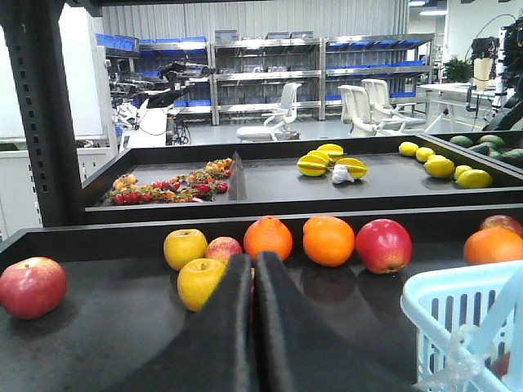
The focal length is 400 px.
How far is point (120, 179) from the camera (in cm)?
124.5
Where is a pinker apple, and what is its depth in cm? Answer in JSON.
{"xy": [222, 248], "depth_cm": 71.0}
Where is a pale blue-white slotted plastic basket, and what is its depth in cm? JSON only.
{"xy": [444, 300], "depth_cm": 41.6}
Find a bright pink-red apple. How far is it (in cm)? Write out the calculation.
Position in the image: (33, 283)
Opposite edges: (33, 257), (33, 318)
Span in pixels = 318 - 257 = 61 px
True span ≈ 9.1 cm
Depth = focal length * true span / span in pixels = 400 * 9.1 / 61 = 59.7 cm
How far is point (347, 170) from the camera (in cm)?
125.3
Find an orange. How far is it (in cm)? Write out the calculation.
Position in the image: (328, 234)
Opposite edges: (303, 241), (354, 241)
Span in pixels = 354 - 303 = 51 px
True span ≈ 9.0 cm
Depth = focal length * true span / span in pixels = 400 * 9.0 / 51 = 70.6 cm
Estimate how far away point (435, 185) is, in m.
1.190
